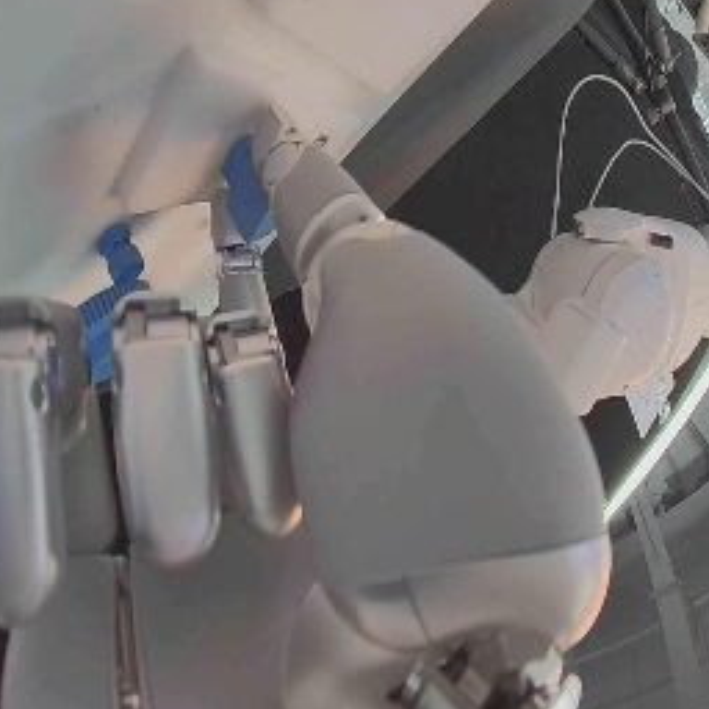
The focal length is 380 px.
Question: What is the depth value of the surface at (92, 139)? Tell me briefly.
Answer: Roughly 7.6 cm from the viewpoint.

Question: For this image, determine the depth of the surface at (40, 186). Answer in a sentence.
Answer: The camera is 7.3 cm from the surface at (40, 186).

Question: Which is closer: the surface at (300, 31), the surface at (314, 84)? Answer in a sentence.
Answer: The surface at (300, 31) is in front.

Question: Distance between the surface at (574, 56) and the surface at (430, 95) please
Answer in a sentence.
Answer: The distance is about 49.9 cm.

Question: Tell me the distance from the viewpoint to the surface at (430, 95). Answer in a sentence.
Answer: It's roughly 25.9 cm from the lens.

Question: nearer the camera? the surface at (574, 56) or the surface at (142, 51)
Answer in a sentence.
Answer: The surface at (142, 51) is in front.

